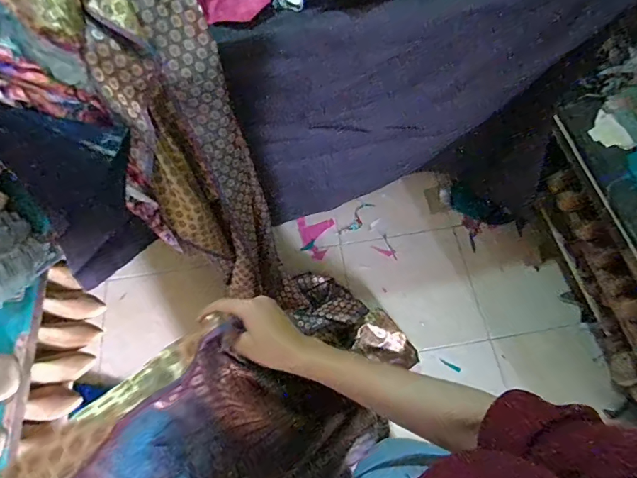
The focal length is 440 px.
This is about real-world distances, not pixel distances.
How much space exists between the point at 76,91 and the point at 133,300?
2.953ft

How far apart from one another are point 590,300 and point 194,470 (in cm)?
104.8

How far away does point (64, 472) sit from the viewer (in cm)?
38.3

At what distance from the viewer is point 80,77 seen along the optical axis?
639 mm

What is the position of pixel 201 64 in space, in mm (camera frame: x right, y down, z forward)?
(-188, -280, 702)

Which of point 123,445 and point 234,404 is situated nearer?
point 123,445

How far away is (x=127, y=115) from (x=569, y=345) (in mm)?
1240

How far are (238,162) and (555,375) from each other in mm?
1023

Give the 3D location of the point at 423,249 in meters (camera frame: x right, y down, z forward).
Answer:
(0.352, 0.034, 1.452)

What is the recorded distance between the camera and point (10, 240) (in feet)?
2.707

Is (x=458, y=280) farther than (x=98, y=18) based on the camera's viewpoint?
Yes

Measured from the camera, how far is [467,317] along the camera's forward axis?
4.435 ft

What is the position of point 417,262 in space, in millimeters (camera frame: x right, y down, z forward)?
(329, 76, 1435)

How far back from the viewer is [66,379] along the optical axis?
1.080 metres

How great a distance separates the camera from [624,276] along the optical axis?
2.778ft

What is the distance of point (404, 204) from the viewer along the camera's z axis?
4.972 ft

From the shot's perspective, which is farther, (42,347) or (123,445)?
(42,347)

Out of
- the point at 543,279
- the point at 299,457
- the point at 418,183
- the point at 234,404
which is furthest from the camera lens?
the point at 418,183

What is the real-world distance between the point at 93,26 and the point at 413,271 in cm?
109.8

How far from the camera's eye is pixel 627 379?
0.988m

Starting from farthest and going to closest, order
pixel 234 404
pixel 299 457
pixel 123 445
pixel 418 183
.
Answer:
pixel 418 183
pixel 299 457
pixel 234 404
pixel 123 445

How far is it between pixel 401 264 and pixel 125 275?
89.1cm

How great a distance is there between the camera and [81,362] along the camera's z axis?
1111mm
